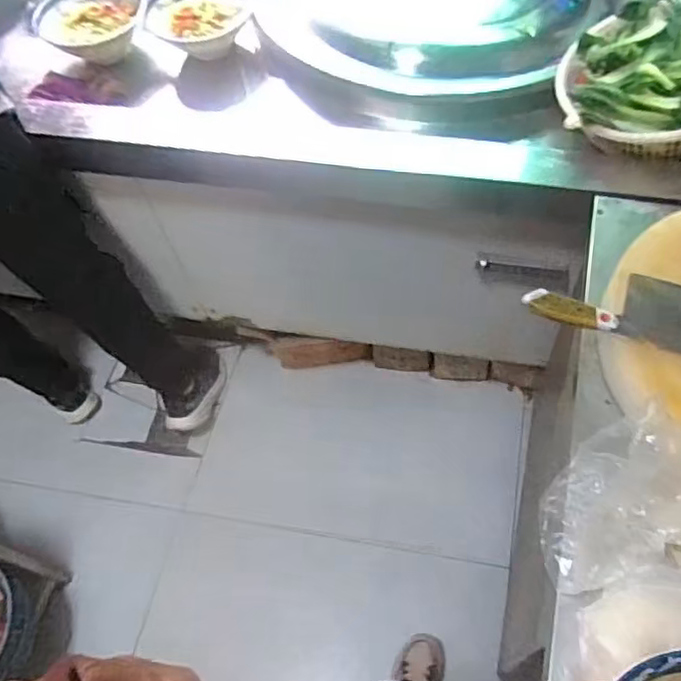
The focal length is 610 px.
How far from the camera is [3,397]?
1.783 metres

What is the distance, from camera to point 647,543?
572 millimetres

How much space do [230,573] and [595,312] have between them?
1.107m

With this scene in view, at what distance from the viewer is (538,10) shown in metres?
1.134

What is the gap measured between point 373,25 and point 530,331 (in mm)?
762

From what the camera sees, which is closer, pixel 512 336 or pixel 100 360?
pixel 512 336

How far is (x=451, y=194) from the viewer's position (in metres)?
1.533

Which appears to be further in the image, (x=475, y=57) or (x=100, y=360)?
(x=100, y=360)

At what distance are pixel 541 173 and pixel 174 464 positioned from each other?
3.895 ft

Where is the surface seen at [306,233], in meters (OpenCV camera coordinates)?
(-0.083, -0.270, 1.590)

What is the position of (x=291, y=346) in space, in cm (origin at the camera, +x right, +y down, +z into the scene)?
(-13.0, 2.0, 166.5)

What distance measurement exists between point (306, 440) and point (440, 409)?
38.3 cm

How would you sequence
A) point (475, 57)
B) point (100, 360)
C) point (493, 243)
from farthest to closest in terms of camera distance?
point (100, 360) > point (493, 243) > point (475, 57)

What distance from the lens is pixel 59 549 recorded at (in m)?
1.594

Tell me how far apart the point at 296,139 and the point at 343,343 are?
0.625 metres

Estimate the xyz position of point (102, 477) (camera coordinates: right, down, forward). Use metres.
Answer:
(-0.637, 0.373, 1.666)

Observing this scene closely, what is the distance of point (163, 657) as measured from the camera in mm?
1331

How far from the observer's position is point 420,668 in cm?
118.9

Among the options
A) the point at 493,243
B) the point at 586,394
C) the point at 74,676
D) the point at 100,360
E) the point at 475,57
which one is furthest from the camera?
the point at 100,360

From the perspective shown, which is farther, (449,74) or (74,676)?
(449,74)

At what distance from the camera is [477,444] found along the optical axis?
62.07 inches

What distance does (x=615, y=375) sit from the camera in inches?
27.41

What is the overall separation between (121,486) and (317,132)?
1.058 meters
